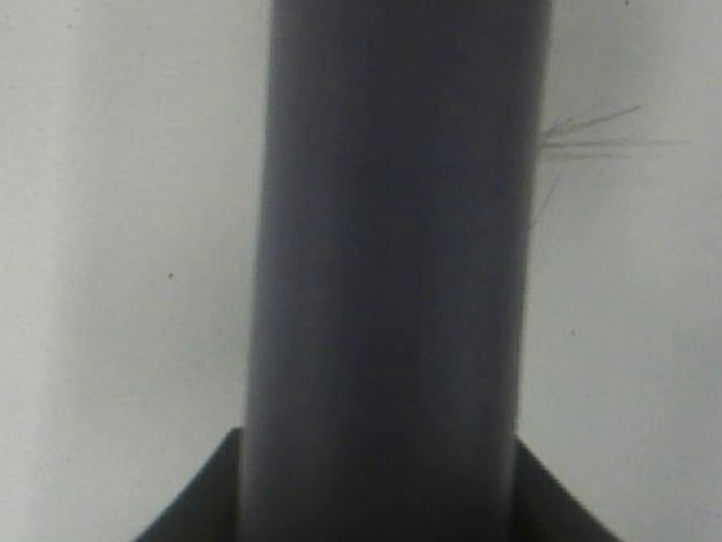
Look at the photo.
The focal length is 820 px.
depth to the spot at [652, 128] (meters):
0.195
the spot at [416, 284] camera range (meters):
0.085
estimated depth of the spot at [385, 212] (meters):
0.085
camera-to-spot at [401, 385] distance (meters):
0.085
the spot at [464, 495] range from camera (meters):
0.093
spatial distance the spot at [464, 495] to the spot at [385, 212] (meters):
0.034
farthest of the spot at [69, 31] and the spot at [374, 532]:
spot at [69, 31]
